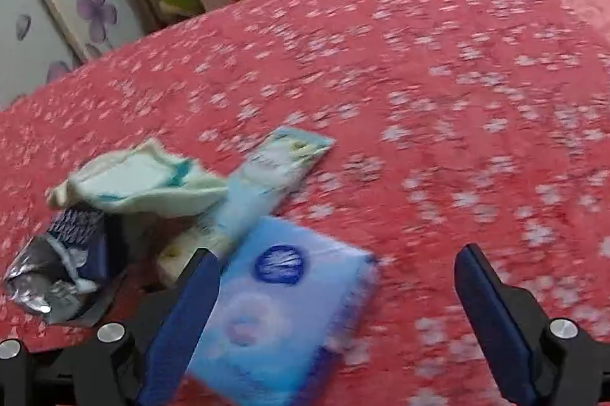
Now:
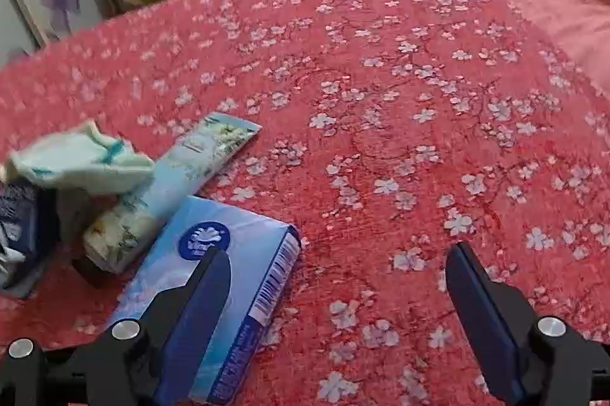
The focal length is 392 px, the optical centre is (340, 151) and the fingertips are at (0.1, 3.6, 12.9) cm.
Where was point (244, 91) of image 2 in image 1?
[310, 103]
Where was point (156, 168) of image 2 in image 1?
[229, 188]
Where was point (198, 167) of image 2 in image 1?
[273, 185]
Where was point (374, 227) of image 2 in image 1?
[457, 241]
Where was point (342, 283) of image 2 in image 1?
[428, 299]
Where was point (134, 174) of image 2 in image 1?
[208, 196]
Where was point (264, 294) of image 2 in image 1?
[338, 322]
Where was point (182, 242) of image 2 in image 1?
[255, 266]
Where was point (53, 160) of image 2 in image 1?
[118, 184]
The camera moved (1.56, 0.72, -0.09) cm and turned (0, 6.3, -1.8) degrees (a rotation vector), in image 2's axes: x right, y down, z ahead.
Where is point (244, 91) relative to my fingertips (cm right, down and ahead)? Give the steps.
Match in image 1: (310, 103)
Lens distortion: too large to triangulate
Depth by eye ~ 22.8 cm
Right of the camera ~ -5.8 cm
Down from the camera ~ -3.6 cm
Offset = (right, down, depth) - fingertips = (-5.8, -3.6, 22.8) - (0.1, 3.6, 12.9) = (-5.9, -7.2, 9.9) cm
Would the fingertips close on that exact spot? no
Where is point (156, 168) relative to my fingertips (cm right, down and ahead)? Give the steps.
Match in image 1: (229, 188)
Lens distortion: too large to triangulate
Depth by eye ~ 17.2 cm
Right of the camera ~ -8.8 cm
Down from the camera ~ 0.8 cm
Offset = (right, down, depth) - fingertips = (-8.8, 0.8, 17.2) - (0.1, 3.6, 12.9) = (-8.9, -2.8, 4.3) cm
Would the fingertips close on that exact spot? no
